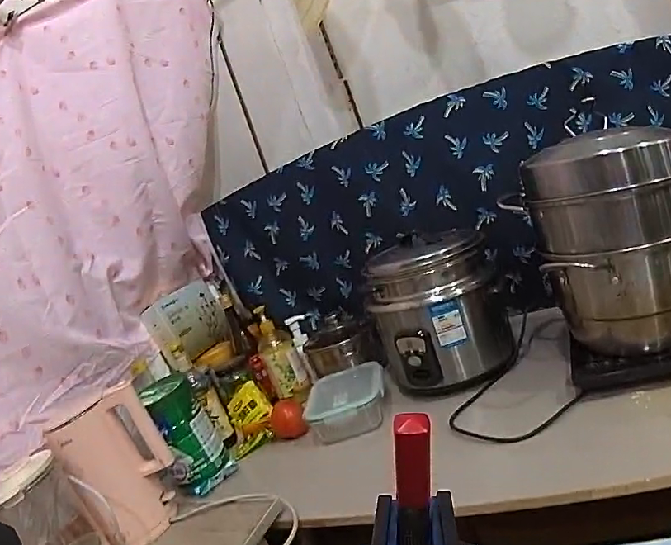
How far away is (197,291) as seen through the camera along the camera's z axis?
4.262 ft

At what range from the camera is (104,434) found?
715mm

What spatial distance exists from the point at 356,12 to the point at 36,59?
0.76m

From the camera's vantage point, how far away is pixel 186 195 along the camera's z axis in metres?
1.26

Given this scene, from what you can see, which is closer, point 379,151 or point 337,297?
point 379,151

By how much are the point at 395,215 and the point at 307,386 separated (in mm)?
430

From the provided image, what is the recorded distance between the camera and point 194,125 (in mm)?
1274

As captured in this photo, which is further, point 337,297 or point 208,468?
point 337,297

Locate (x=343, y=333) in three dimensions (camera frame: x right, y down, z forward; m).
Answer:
(0.018, 0.135, 1.136)

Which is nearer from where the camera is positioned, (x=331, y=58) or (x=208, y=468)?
(x=208, y=468)

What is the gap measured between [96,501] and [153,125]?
0.86m

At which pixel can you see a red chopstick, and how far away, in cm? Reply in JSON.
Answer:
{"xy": [412, 457], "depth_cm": 9.8}

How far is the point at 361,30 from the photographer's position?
1.16 meters

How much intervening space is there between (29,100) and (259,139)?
61.7 cm

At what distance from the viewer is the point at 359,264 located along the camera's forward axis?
1.22m

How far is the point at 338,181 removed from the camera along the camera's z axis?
45.84 inches

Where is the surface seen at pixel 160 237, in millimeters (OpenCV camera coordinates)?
(-423, -99, 1195)

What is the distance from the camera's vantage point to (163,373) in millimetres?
1144
